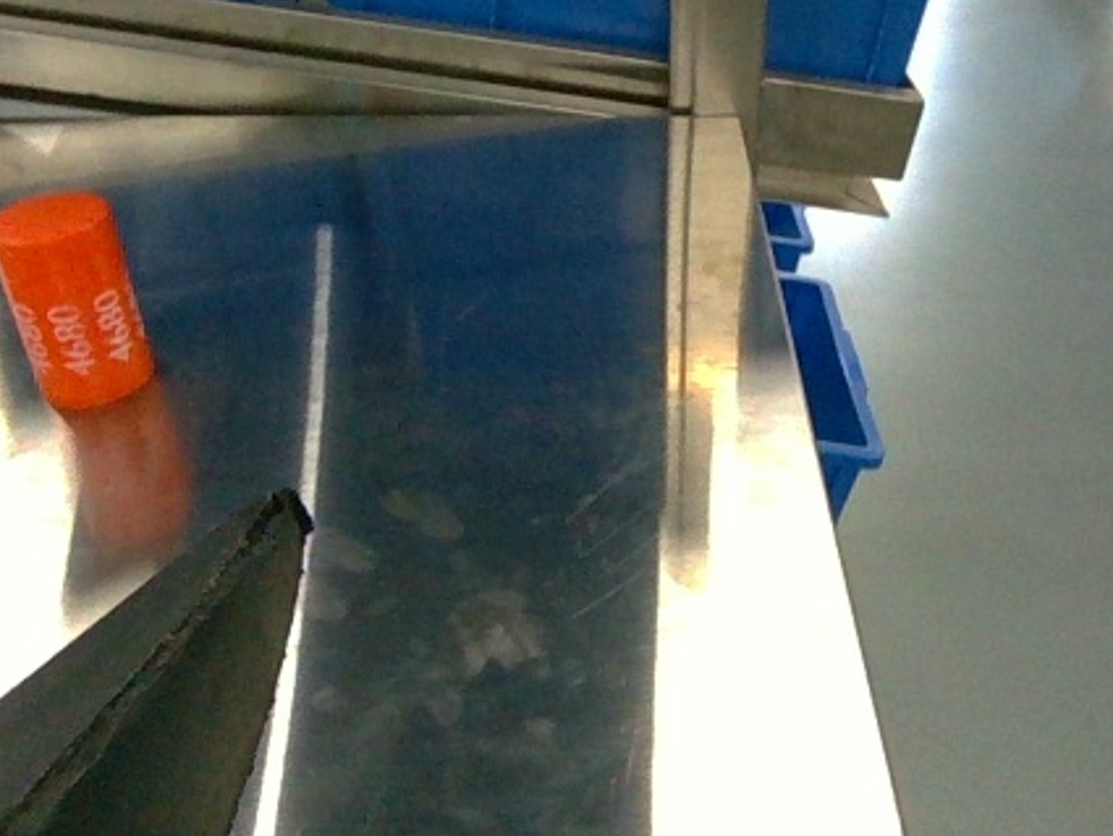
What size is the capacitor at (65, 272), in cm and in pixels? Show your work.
Physical span ~ 9.1 cm
Opposite edges: (40, 197), (109, 403)
Apparent span = sqrt((109 - 40)**2 + (403 - 197)**2) = 217 px
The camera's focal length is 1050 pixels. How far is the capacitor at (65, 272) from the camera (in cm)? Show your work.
Depth = focal length * physical span / apparent span = 1050 * 9.1 / 217 = 44.0 cm
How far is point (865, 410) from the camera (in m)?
1.123
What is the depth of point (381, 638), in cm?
34.5
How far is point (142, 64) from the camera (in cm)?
73.4
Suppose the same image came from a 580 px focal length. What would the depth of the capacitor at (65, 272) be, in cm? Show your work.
Depth = focal length * physical span / apparent span = 580 * 9.1 / 217 = 24.3 cm
